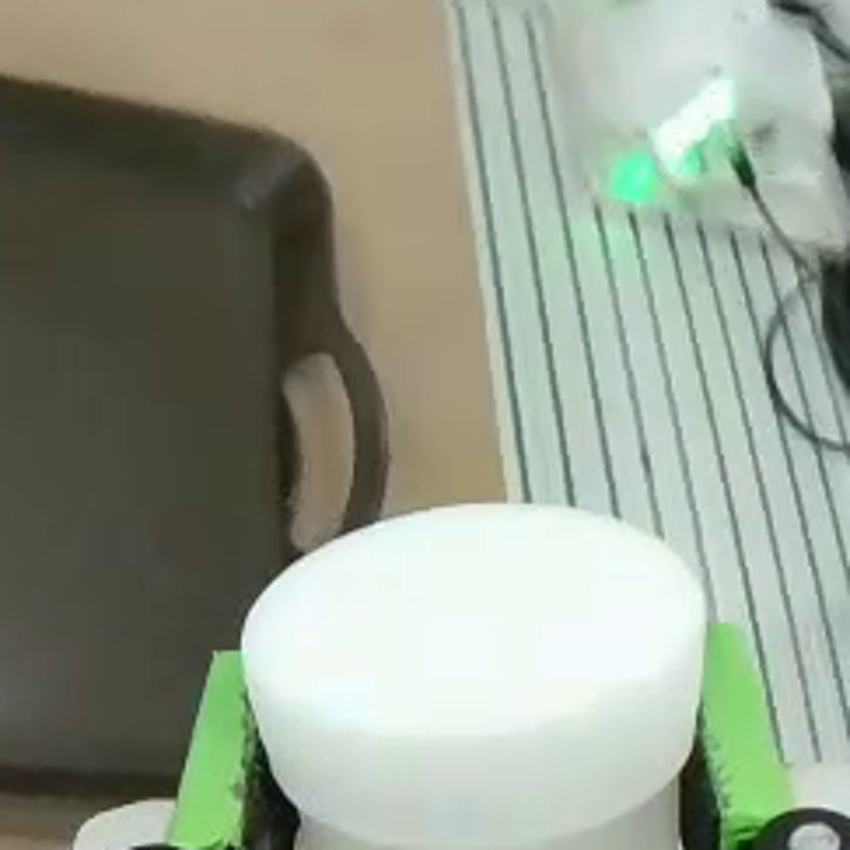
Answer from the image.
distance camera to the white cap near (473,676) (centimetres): 12.0
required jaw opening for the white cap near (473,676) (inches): 1.8
